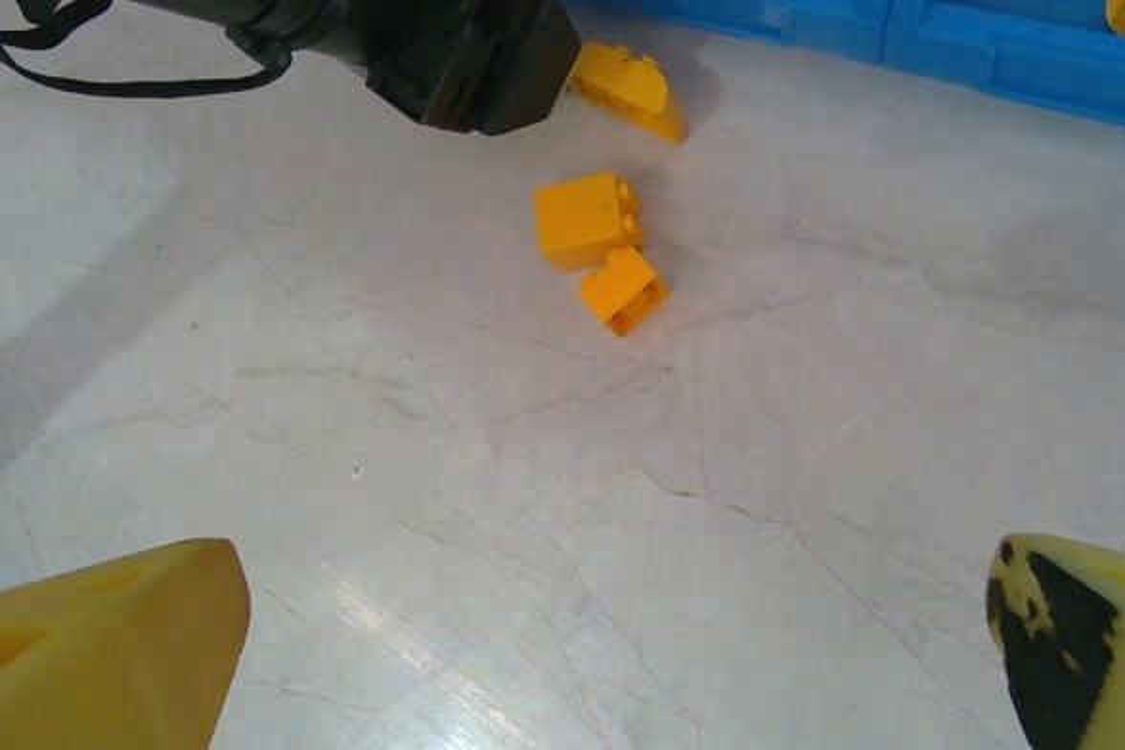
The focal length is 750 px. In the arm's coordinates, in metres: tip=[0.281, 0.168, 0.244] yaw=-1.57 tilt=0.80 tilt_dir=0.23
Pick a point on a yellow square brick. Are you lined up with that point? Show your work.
Yellow square brick: pixel (584, 215)
Going straight down, the gripper lands at: (741, 548)
Offset right in the picture ≈ -0.058 m
Offset up in the picture ≈ 0.141 m
Picture right, in the arm's axes = (cos(yaw), sin(yaw)) = (cos(-1.57), sin(-1.57)) = (0.001, -1.000)
Picture up, in the arm's axes = (-sin(yaw), cos(yaw)) = (1.000, 0.001)
Move = offset right × picture right + offset up × picture up = -0.058 × (0.001, -1.000) + 0.141 × (1.000, 0.001) = (0.141, 0.058) m
New position = tip + move = (0.281, 0.168) + (0.141, 0.058) = (0.422, 0.226) m
Distance to move = √(0.141² + 0.058²) = 0.152 m
Lined up (within 0.02 m)? 0.152 ≥ 0.02, so no
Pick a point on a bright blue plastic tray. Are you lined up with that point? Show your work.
Bright blue plastic tray: pixel (984, 22)
Going straight down, the gripper lands at: (741, 548)
Offset right in the picture ≈ 0.107 m
Offset up in the picture ≈ 0.189 m
Picture right, in the arm's axes = (cos(yaw), sin(yaw)) = (cos(-1.57), sin(-1.57)) = (0.001, -1.000)
Picture up, in the arm's axes = (-sin(yaw), cos(yaw)) = (1.000, 0.001)
Move = offset right × picture right + offset up × picture up = 0.107 × (0.001, -1.000) + 0.189 × (1.000, 0.001) = (0.189, -0.107) m
New position = tip + move = (0.281, 0.168) + (0.189, -0.107) = (0.470, 0.061) m
Distance to move = √(0.189² + (-0.107)²) = 0.217 m
Lined up (within 0.02 m)? 0.217 ≥ 0.02, so no
